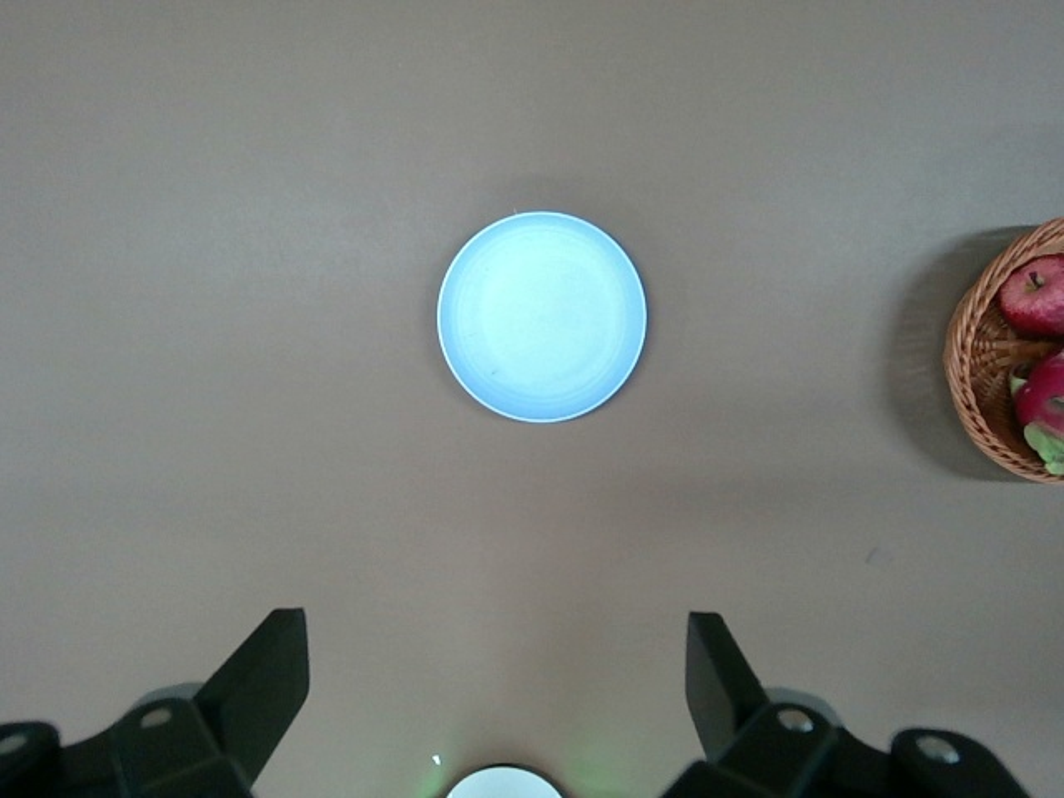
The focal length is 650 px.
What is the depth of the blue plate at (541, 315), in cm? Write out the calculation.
Physical span ≈ 20.1 cm
Edge pixels: (541, 211), (541, 421)
Apparent span = 421 - 211 = 210 px
Depth = focal length × physical span / apparent span = 650 × 20.1 / 210 = 62.2 cm
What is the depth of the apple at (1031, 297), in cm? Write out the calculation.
Physical span ≈ 6.7 cm
Edge pixels: (1031, 261), (1031, 336)
Apparent span = 336 - 261 = 75 px
Depth = focal length × physical span / apparent span = 650 × 6.7 / 75 = 58.1 cm
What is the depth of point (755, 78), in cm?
59.9
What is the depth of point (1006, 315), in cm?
58.2
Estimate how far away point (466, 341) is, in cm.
63.4
